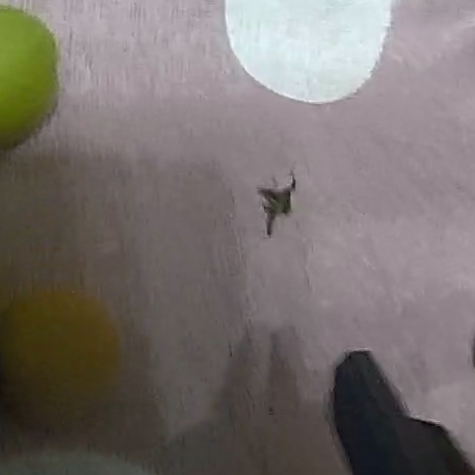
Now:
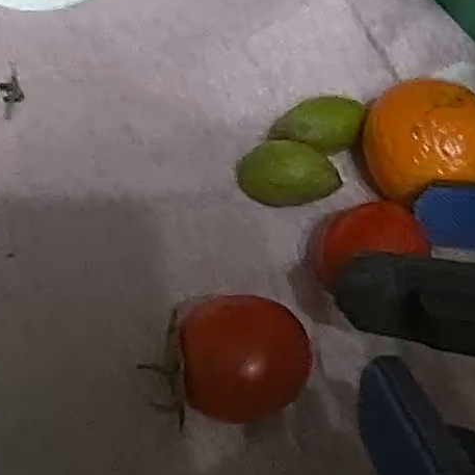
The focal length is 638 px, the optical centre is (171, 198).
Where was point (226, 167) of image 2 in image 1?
[465, 341]
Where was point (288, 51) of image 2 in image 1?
out of view
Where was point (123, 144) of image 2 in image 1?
[379, 293]
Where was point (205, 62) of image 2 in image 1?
[453, 212]
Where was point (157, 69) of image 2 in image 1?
[410, 208]
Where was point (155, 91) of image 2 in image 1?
[408, 235]
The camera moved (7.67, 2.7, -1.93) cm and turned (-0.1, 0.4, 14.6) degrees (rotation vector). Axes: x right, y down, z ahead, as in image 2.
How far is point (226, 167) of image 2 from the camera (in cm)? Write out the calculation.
In image 1: (465, 341)
Lens distortion: too large to triangulate
Estimated depth ~ 19.1 cm
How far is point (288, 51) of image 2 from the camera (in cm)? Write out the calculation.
In image 1: out of view, so can't triangulate
Estimated depth ~ 21.4 cm
